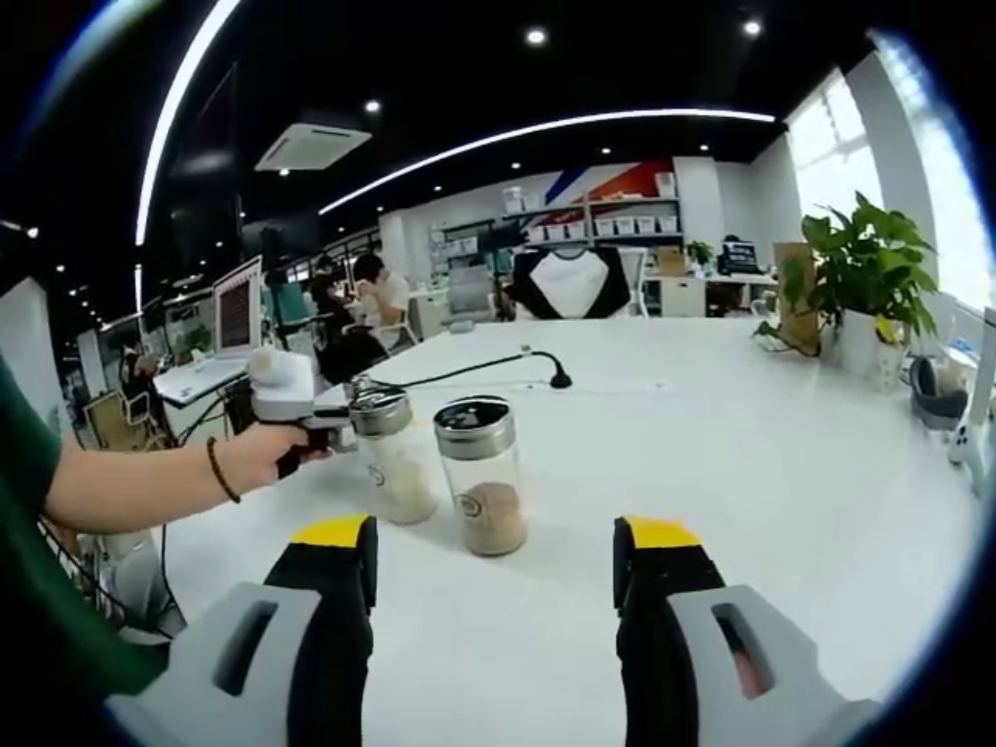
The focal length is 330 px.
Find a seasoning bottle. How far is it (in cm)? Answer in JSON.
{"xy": [475, 427], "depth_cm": 19.8}
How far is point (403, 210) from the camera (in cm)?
593.4
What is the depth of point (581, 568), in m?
0.21
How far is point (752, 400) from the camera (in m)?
0.38
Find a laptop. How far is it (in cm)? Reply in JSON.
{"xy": [237, 294], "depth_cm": 64.5}
